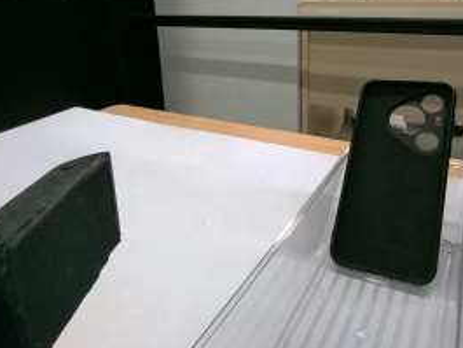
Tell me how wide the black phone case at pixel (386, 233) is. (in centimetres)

Approximately 7.7 cm.

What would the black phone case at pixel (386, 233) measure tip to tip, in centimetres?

16.0 cm.

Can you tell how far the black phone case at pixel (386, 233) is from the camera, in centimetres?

That's 29.4 cm.

